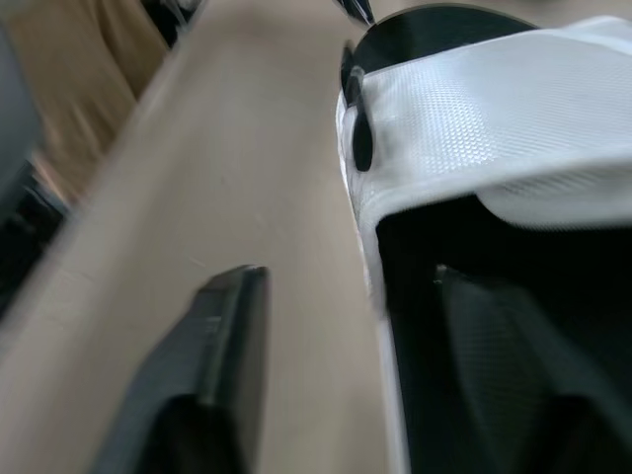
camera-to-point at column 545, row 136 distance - 88mm
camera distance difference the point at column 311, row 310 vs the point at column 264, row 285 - 46mm
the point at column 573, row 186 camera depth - 85mm
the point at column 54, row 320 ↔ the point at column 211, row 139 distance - 116mm
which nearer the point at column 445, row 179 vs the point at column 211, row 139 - the point at column 445, row 179
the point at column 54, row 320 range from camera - 161mm
